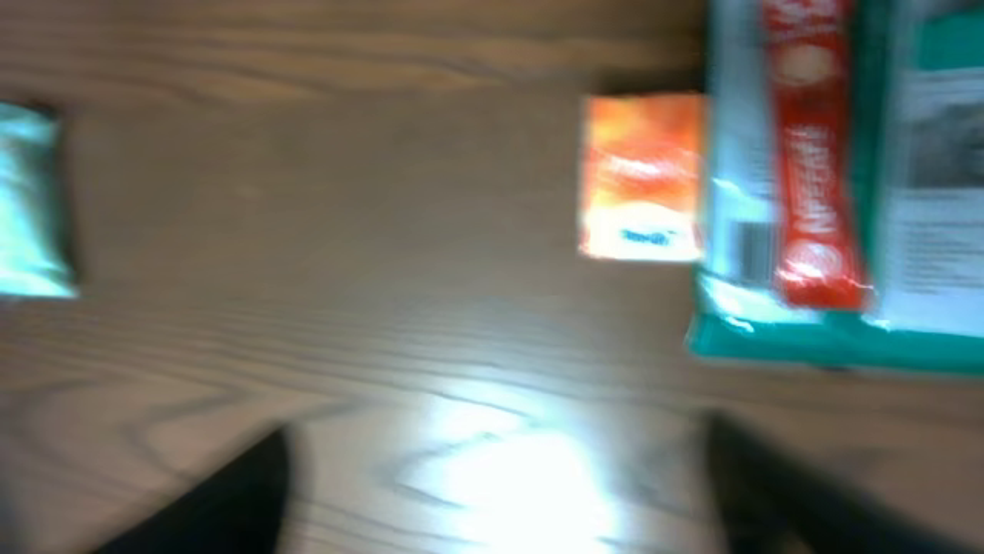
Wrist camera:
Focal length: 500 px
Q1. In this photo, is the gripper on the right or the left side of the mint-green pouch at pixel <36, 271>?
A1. Right.

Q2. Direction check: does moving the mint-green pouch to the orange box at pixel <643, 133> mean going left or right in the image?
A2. Right.

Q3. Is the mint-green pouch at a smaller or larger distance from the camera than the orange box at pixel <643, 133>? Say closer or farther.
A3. Farther.

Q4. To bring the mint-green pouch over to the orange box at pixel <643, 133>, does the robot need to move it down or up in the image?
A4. Up.

